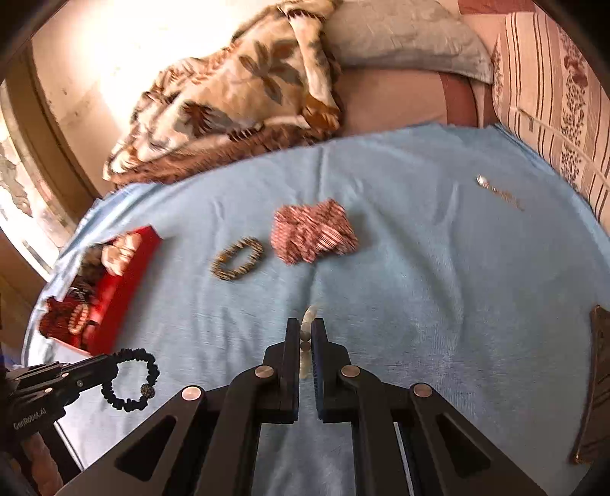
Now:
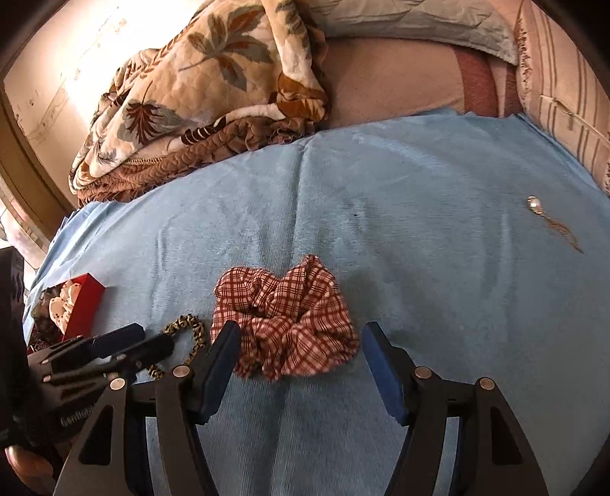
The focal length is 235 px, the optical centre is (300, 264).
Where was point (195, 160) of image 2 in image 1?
[237, 154]
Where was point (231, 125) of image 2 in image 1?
[268, 129]
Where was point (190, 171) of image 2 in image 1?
[232, 161]
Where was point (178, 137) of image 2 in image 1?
[225, 135]
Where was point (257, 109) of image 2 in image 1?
[288, 119]
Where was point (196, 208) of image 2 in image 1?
[245, 184]
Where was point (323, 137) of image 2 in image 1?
[337, 143]
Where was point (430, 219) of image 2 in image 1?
[404, 188]
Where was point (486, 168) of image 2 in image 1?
[450, 161]
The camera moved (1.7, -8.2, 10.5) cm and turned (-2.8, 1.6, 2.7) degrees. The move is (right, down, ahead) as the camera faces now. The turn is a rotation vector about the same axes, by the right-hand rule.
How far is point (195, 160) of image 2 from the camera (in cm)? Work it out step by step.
In image 1: (237, 154)
Lens distortion: too large to triangulate
Estimated depth ~ 35.5 cm
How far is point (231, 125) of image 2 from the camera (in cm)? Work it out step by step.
In image 1: (268, 129)
Lens distortion: too large to triangulate
Estimated depth ~ 31.2 cm
